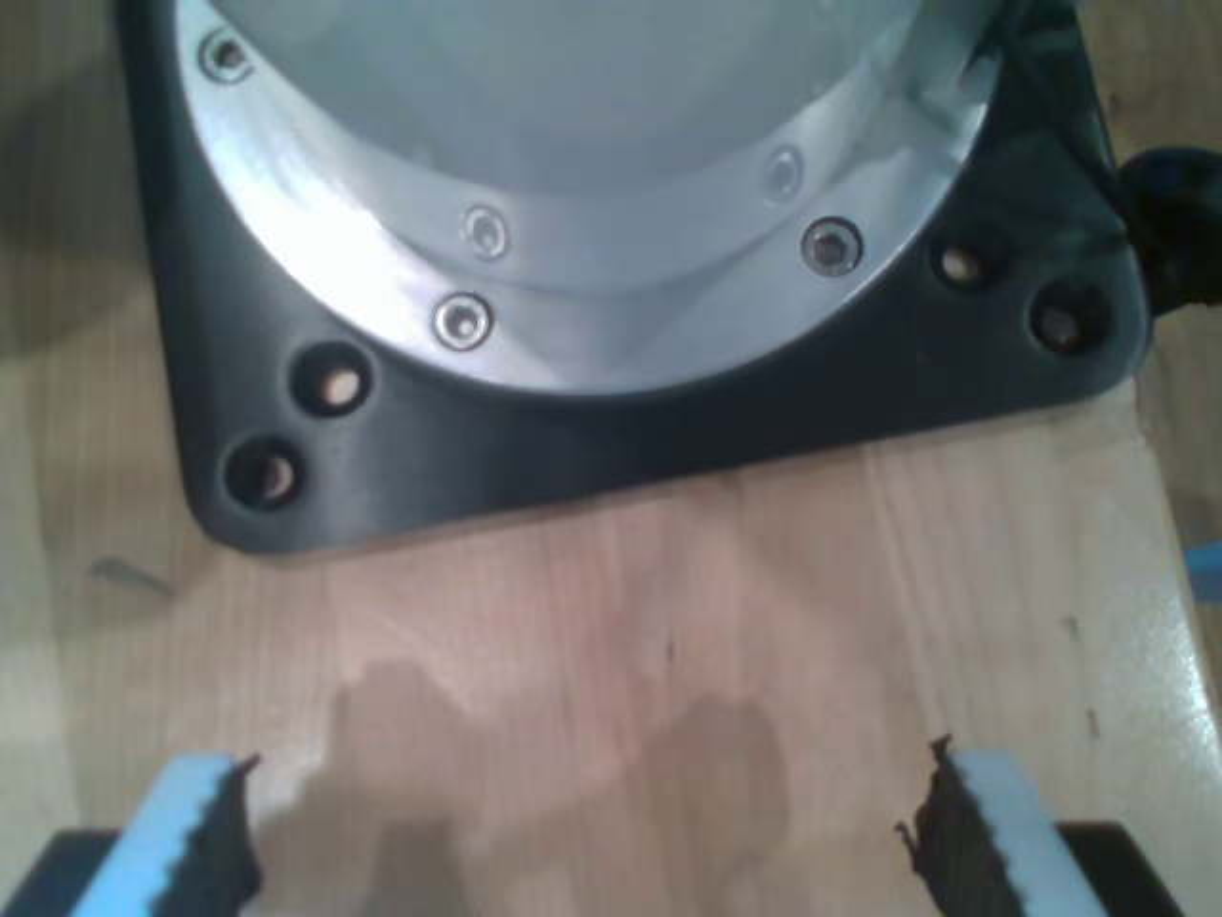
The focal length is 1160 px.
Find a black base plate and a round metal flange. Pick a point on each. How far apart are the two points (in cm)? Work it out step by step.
Black base plate: at (923, 354), depth: about 17.4 cm
Round metal flange: at (669, 281), depth: about 13.5 cm
Gap in the image plane: about 4.0 cm
Depth gap = 17.4 - 13.5 = 3.9 cm
Distance = sqrt(gap in the image plane^2 + depth gap^2) = sqrt(4.0^2 + 3.9^2) = 5.6 cm
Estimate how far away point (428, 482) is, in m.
0.176
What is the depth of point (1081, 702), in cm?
17.2
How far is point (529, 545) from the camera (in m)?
0.178
